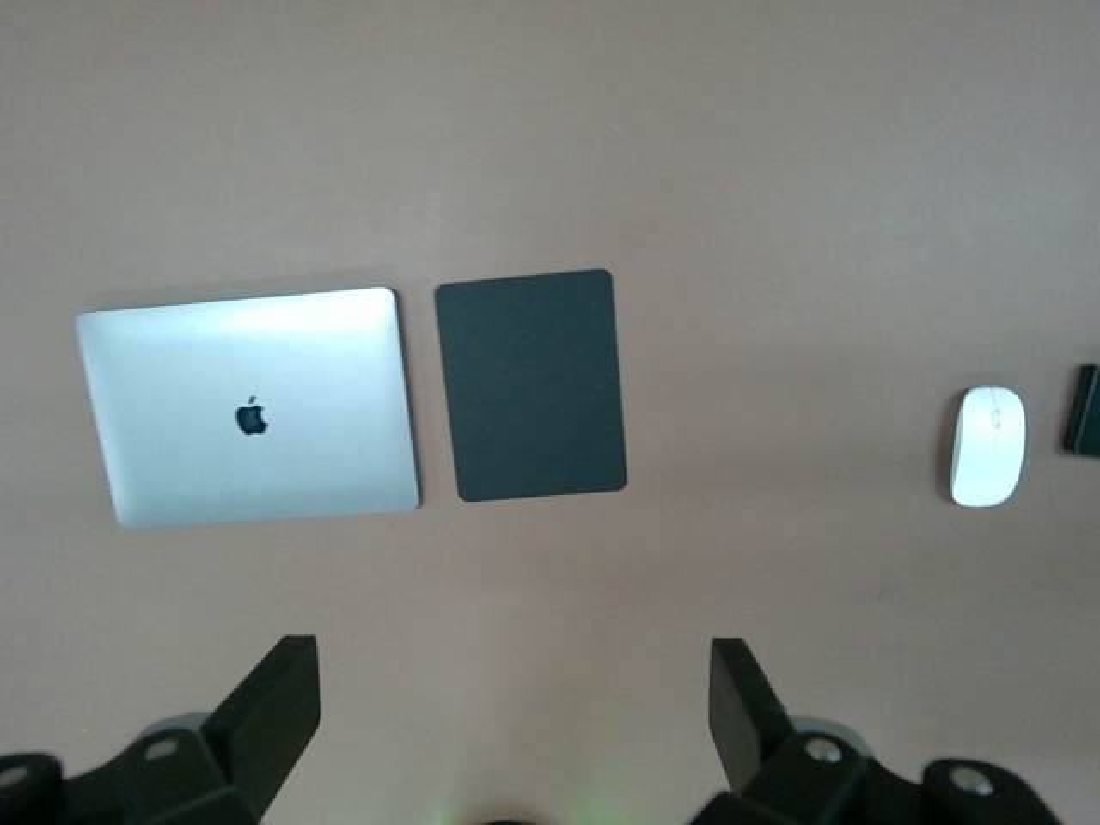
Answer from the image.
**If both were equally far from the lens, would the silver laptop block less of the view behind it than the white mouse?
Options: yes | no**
no

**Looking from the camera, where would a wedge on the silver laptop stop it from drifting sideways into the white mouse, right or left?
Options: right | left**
right

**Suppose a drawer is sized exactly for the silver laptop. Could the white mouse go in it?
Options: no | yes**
yes

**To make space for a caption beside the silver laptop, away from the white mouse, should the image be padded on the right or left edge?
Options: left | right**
left

